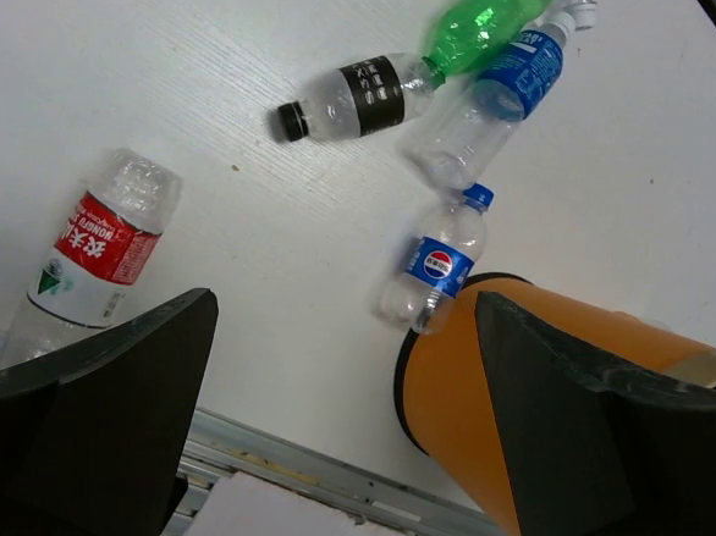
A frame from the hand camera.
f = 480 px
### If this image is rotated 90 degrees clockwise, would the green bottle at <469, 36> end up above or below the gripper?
below

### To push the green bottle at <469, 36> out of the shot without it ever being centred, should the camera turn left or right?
left

